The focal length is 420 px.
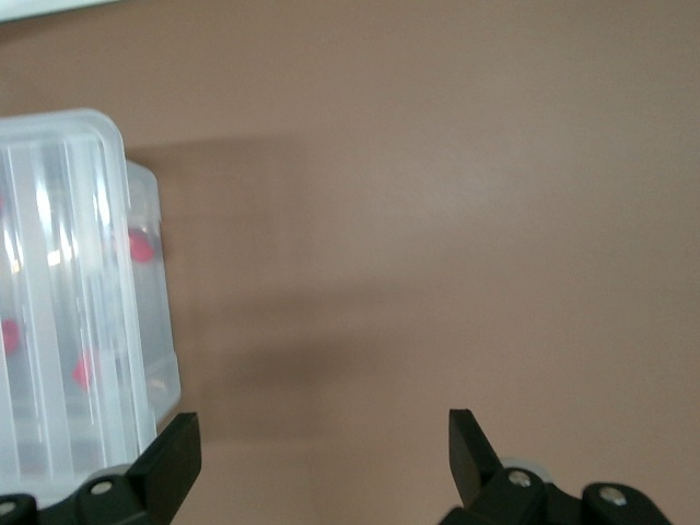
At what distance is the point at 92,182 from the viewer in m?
0.403

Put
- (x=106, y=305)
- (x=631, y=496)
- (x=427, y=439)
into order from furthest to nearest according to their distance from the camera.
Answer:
(x=427, y=439), (x=106, y=305), (x=631, y=496)

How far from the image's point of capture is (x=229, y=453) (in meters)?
0.599

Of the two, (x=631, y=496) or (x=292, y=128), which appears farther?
(x=292, y=128)

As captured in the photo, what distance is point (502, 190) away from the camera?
0.537 meters

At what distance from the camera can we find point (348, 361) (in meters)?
0.573

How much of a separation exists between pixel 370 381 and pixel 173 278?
30.7 centimetres

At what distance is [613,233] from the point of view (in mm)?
528

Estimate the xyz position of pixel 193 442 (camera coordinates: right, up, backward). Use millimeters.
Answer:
(-55, -61, -145)

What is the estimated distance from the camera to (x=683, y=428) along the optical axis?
0.538 meters

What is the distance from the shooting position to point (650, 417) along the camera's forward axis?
1.775ft

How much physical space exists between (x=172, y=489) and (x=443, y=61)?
546 millimetres

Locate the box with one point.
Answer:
(65, 218)

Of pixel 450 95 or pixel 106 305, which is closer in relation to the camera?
pixel 106 305

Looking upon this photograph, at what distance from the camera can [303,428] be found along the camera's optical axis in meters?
0.586

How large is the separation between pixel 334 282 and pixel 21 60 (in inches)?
21.11

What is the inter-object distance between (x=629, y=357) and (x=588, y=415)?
0.091 m

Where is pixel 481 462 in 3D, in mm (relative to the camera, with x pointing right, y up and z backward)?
(35, -54, -115)
